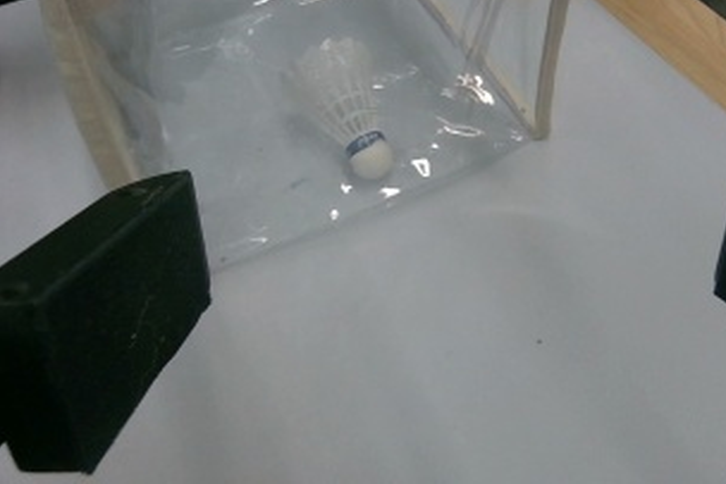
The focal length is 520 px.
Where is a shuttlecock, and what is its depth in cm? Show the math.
Location: (330, 72)
Endpoints: (313, 118), (379, 102)
Apparent size = sqrt((379 - 313)^2 + (118 - 102)^2) = 68 px
Real size ≈ 4.5 cm
Depth = focal length * real size / apparent size = 520 * 4.5 / 68 = 34.4 cm
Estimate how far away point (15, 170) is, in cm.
32.7
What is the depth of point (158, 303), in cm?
7.4
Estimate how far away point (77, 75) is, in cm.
17.9
